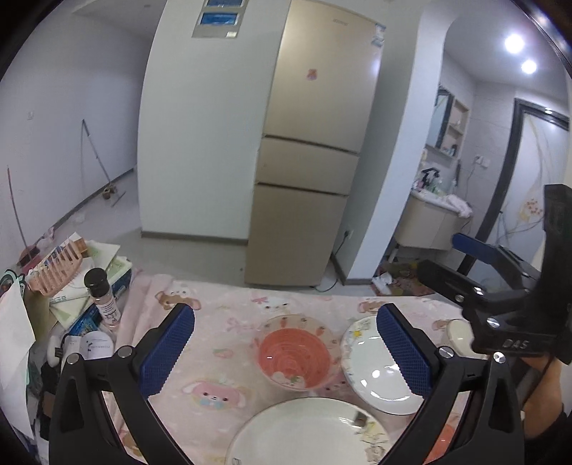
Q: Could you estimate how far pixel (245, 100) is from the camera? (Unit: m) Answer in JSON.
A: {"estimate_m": 1.268}
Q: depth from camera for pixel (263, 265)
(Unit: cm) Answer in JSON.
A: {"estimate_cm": 136.9}
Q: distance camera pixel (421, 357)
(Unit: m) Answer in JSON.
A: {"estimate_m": 0.062}
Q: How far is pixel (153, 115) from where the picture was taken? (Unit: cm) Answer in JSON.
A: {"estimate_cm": 118.9}
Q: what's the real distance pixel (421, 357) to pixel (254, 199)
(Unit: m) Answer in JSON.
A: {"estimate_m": 1.118}
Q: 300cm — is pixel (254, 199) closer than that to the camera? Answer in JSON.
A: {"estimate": true}
